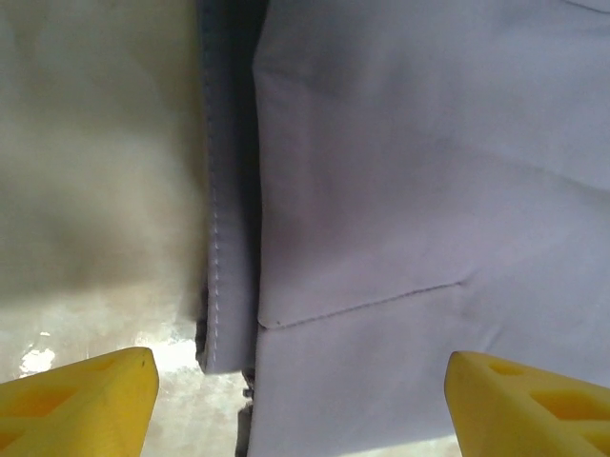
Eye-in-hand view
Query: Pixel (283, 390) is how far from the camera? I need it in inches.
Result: Close to 4.9 inches.
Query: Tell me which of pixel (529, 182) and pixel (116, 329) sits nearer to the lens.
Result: pixel (116, 329)
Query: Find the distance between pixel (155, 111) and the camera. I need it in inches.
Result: 3.9 inches.
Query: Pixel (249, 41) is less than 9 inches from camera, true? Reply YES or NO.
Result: YES
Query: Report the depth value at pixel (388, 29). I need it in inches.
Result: 4.5 inches.
